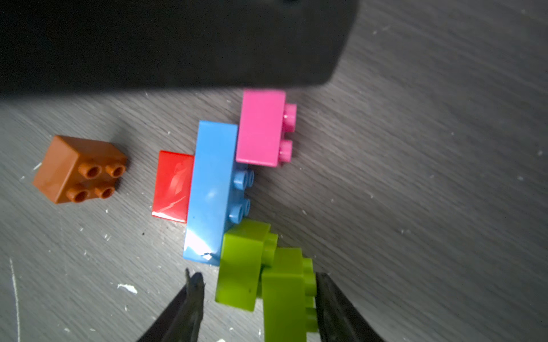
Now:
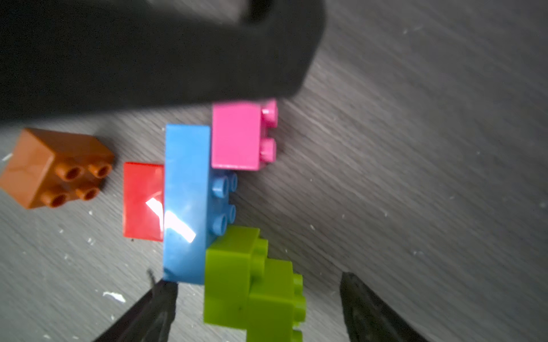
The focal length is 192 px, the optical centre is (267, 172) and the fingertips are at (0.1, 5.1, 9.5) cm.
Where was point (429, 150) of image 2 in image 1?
[406, 134]
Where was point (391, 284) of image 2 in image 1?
[382, 263]
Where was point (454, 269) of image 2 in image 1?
[442, 245]
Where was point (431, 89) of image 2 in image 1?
[403, 79]
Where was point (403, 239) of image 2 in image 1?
[390, 219]
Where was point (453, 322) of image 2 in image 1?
[446, 299]
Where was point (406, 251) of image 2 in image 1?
[394, 230]
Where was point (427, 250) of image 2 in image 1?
[414, 228]
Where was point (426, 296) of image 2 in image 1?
[417, 273]
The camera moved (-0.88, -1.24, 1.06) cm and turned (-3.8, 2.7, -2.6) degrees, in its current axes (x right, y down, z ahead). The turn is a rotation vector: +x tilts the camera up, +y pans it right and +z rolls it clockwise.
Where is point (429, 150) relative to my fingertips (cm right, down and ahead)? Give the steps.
Same point in image 1: (406, 134)
Lens distortion: small
Corrected for the turn = (406, 134) rotated by (3.8, -2.7, 2.6) degrees = (396, 128)
Shift in x = 396 - 429 = -33 px
Pixels from centre = 396 - 267 = 129 px
Depth = (focal length * move right - pixels from centre * move ahead) / shift = (192 * (-0.88) - 129 * 1.06) / (-33) = (-168.96 - 136.74) / (-33) = -305.7 / (-33) = 9.3 cm
Right of the camera = (x - centre x) * depth / focal length = (429 - 267) * 9.3 / 192 = 7.8 cm
Down from the camera = (y - centre y) * depth / focal length = (150 - 172) * 9.3 / 192 = -1.1 cm
Offset = (right, down, depth) - fingertips = (7.8, -1.1, 9.3) - (0.1, 5.1, 9.5) = (7.7, -6.2, -0.2) cm
Between the fingers? no
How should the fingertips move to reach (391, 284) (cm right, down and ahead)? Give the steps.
Same point in image 1: (382, 263)
Lens distortion: small
Corrected for the turn = (382, 263) rotated by (3.8, -2.7, 2.6) degrees = (363, 250)
Shift in y = 250 - 284 = -34 px
Pixels from centre = 250 - 172 = 78 px
Depth = (focal length * move down - pixels from centre * move ahead) / shift = (192 * (-1.24) - 78 * 1.06) / (-34) = (-238.08 - 82.68) / (-34) = -320.76 / (-34) = 9.4 cm
Right of the camera ~ 6.1 cm
Down from the camera ~ 5.2 cm
Offset = (right, down, depth) - fingertips = (6.1, 5.2, 9.4) - (0.1, 5.1, 9.5) = (6.0, 0.1, -0.1) cm
Between the fingers? no
